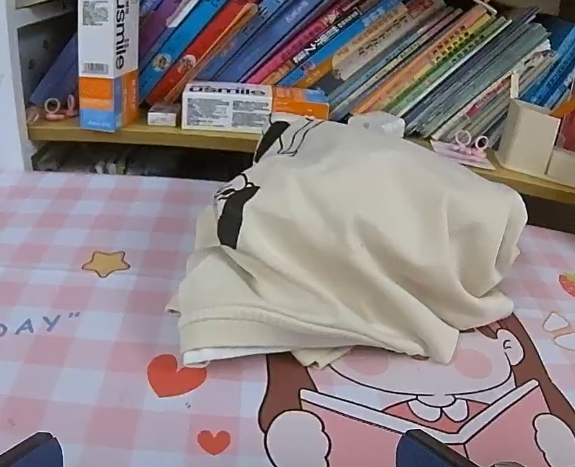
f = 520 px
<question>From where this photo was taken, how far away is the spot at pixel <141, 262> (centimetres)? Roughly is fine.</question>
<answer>Roughly 37 centimetres.</answer>
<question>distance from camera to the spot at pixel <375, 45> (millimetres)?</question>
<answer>Roughly 537 millimetres.</answer>
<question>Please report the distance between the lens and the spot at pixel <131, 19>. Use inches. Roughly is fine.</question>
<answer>Roughly 18 inches.</answer>
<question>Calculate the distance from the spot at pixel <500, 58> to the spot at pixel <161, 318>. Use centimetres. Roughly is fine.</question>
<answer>Roughly 46 centimetres.</answer>
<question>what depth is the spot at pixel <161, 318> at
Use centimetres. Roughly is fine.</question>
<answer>Roughly 32 centimetres.</answer>
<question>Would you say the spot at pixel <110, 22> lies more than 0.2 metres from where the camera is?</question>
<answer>Yep.</answer>
